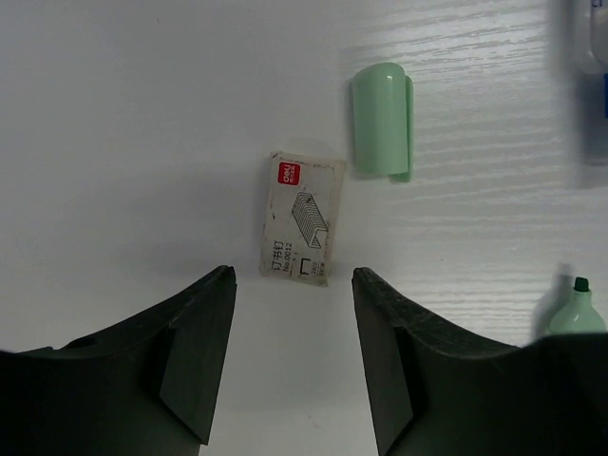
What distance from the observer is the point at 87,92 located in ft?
0.534

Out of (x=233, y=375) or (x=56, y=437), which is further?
(x=233, y=375)

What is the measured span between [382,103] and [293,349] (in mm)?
121

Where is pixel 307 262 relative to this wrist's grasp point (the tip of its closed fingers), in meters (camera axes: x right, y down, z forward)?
(0.006, -0.004, 0.006)

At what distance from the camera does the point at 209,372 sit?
115 millimetres

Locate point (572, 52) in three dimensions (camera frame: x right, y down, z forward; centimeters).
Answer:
(10.1, -6.9, 14.0)

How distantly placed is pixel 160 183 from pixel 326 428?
0.493 ft

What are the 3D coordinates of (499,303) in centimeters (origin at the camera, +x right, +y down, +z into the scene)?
(8.8, 3.2, 16.8)

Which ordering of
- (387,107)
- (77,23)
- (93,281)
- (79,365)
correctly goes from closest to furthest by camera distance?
(79,365) → (387,107) → (77,23) → (93,281)

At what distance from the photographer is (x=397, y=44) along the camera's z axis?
145mm

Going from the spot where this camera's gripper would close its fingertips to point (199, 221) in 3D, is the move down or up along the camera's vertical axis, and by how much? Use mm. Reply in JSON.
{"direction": "up", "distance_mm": 22}

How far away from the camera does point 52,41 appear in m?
0.159

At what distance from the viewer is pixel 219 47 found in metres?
0.152

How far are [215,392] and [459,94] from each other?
144 millimetres

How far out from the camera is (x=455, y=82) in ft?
0.481

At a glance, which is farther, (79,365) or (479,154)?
(479,154)

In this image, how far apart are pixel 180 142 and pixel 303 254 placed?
74 mm

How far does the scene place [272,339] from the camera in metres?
0.185

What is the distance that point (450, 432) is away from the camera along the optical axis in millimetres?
57

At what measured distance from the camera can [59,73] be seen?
0.531 ft

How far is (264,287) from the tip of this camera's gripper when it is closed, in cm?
3.3

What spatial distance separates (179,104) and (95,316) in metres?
0.118

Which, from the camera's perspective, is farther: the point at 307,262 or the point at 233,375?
the point at 233,375

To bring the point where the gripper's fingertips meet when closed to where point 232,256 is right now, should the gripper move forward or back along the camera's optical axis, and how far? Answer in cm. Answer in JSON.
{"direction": "forward", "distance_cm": 2.6}

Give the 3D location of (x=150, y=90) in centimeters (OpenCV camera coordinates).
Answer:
(-6.8, -6.2, 16.0)

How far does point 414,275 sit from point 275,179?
0.076 meters

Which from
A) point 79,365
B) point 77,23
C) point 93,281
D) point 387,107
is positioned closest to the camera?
point 79,365
